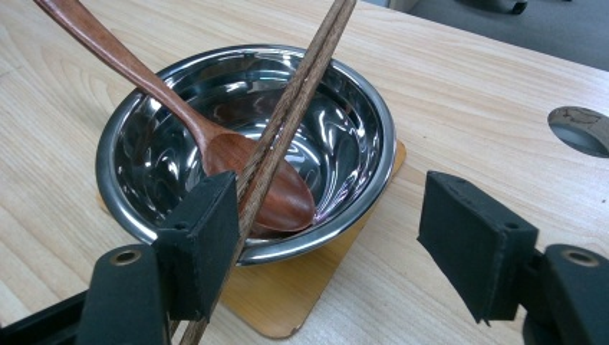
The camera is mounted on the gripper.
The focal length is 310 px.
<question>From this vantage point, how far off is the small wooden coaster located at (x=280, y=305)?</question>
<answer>About 14.2cm.</answer>
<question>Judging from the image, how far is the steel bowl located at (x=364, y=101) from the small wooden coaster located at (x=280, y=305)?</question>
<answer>About 10.7cm.</answer>
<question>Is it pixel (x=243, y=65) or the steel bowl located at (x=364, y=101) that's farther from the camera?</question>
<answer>Pixel (x=243, y=65).</answer>
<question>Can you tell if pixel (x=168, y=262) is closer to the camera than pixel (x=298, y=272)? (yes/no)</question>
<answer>Yes.</answer>
